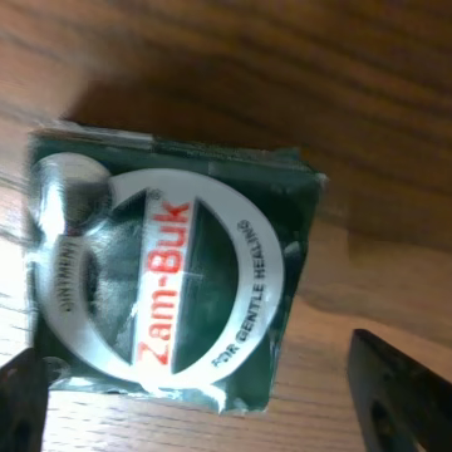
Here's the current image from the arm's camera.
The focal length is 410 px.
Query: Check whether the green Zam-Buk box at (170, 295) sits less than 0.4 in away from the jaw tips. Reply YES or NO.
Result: NO
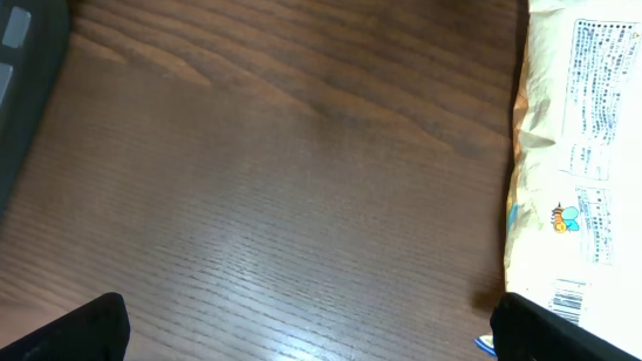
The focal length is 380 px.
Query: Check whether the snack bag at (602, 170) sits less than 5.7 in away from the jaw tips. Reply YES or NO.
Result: NO
